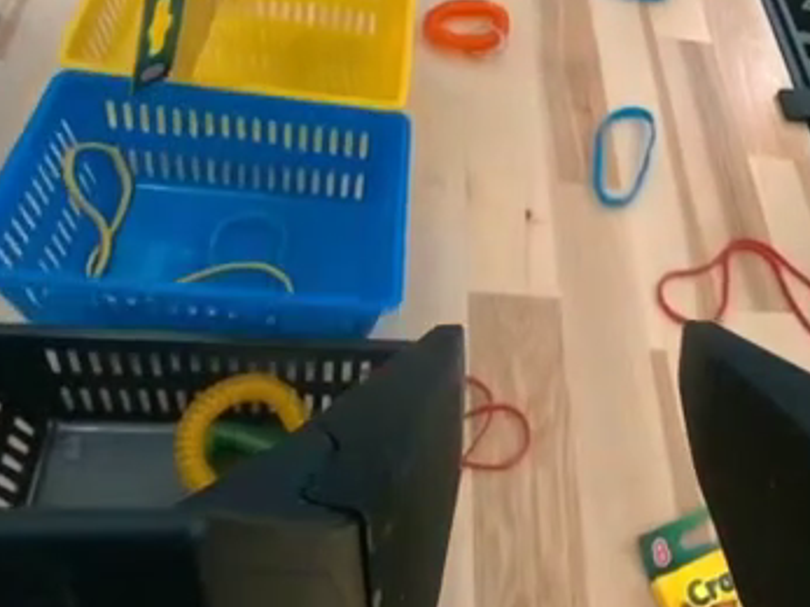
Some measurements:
Measure how far the yellow basket at (313, 19) is from the gripper's fingertips.
Answer:
Around 36.7 centimeters to the yellow basket at (313, 19).
left/right distance from the fingertips to the blue basket at (271, 178)
Answer:
Maybe 12.8 centimeters to the left.
From the fingertips, how would one move along the gripper's axes to arrive at the yellow-and-green crayon box at (682, 556)?
Answer:
Move the gripper 6.0 centimeters to the right, 18.2 centimeters down and 15.1 centimeters forward.
Where does the orange coil sit laterally compared with the fingertips?
Answer:
About 3.3 centimeters to the left.
Fingertips to the black basket at (50, 381), what's the distance?
Answer:
roughly 24.6 centimeters
Project the fingertip-to-orange coil vector onto the approach axis: how long is it?
Answer:
38.2 centimeters forward.
Please tell me the depth of the blue basket at (271, 178) as seen from the camera.
Answer:
36.6 centimeters, roughly.
